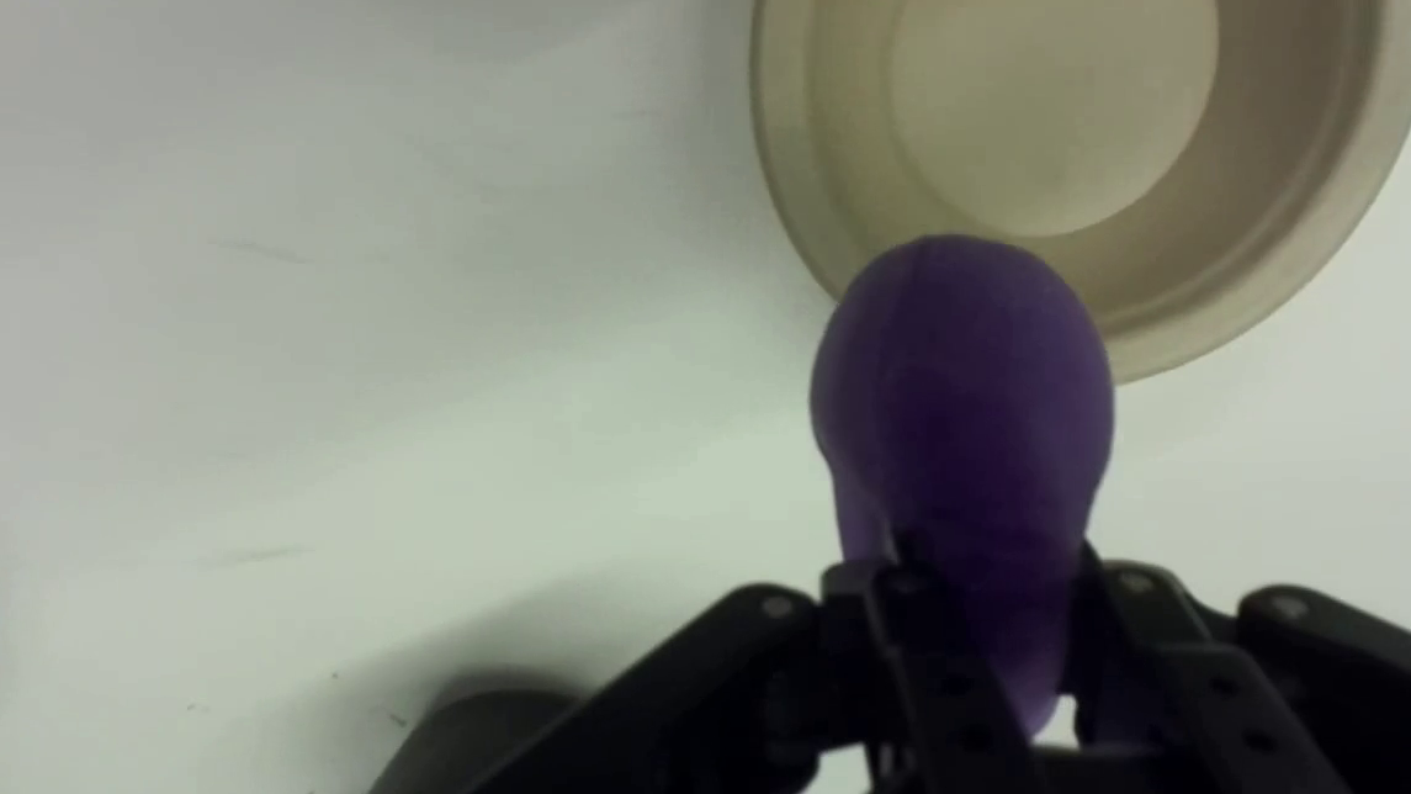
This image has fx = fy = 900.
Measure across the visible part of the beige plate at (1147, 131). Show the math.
Physical size ≈ 15.0 cm
Opposite edges: (769, 184), (1380, 184)
Apparent size = 1380 - 769 = 611 px
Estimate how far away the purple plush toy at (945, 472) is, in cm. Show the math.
Physical size ≈ 4.6 cm
Opposite edges: (819, 445), (1091, 504)
Apparent size = sqrt((1091 - 819)^2 + (504 - 445)^2) = 278 px
Distance from the camera = focal length * physical size / apparent size = 900 * 4.6 / 278 = 14.9 cm
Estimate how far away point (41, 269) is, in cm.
27.1
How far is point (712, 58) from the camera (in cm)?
24.5
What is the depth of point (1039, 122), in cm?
25.1
